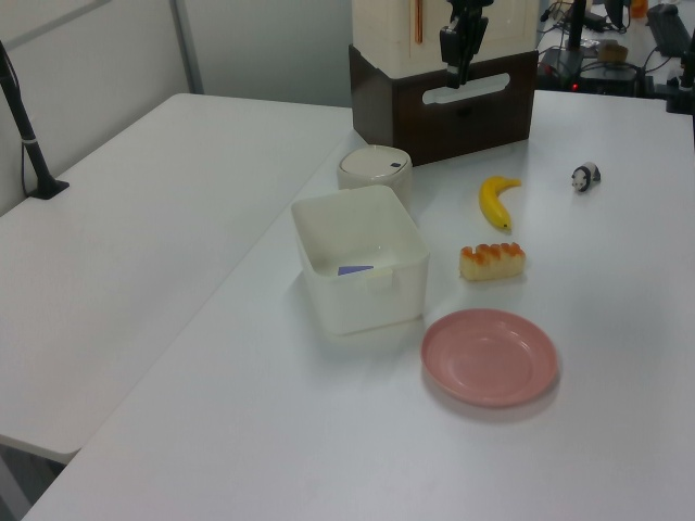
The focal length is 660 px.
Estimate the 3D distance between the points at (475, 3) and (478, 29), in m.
0.065
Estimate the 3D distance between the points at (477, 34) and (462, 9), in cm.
6.8
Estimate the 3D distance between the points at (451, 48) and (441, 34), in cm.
2.6
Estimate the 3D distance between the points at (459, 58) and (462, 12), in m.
0.071
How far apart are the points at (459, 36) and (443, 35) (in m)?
0.038
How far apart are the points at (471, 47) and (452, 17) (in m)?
0.073
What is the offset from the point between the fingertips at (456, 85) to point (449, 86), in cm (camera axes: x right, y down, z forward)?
-1.4, 0.5, -1.1
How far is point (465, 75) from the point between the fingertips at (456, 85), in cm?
2.0
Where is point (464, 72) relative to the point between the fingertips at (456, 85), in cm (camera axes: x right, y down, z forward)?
1.2, -2.0, -0.5
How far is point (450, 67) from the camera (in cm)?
104.2
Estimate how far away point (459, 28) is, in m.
0.991
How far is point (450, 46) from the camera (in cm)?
99.5
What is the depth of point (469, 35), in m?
1.009
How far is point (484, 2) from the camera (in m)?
0.975
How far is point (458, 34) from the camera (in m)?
1.002
